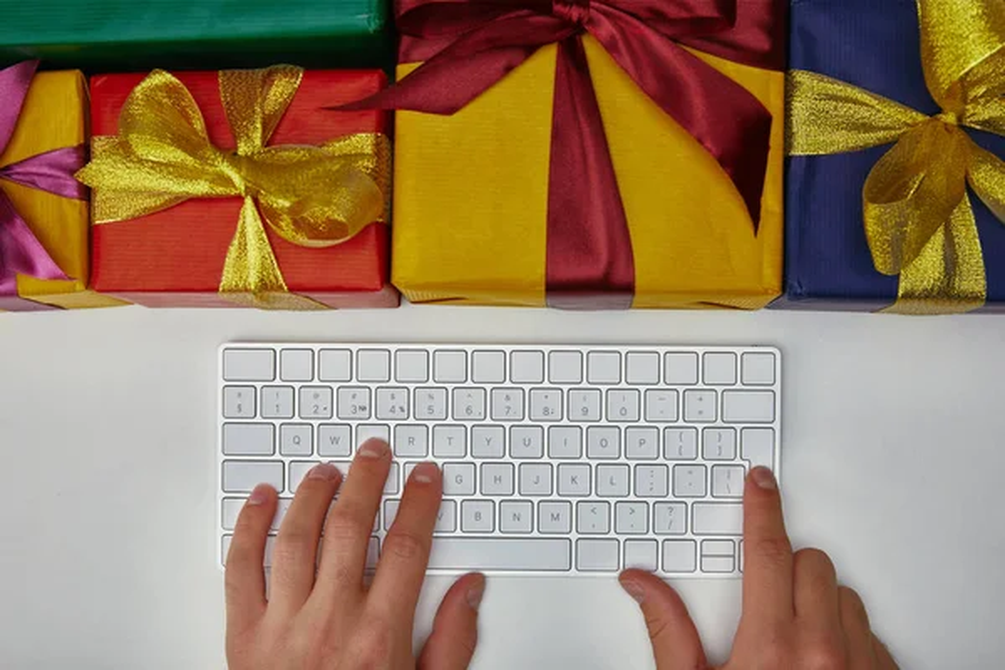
Q1. What depth does the camera see the yellow gift box seen at [510, 188] at? [mm] Format: JSON
A1. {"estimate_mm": 476}

Q2. Based on this photo, what's the distance between the gold ribbon seen at [248, 173] and the yellow gift box seen at [510, 188]? [mm] Format: JSON
A2. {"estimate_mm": 116}

Q3. Please report the distance between the lens and the red gift box seen at [211, 221]. [mm] Format: JSON
A3. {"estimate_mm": 485}

Q4. Find the depth of the gold ribbon seen at [248, 173]. [mm] Format: JSON
A4. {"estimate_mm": 467}

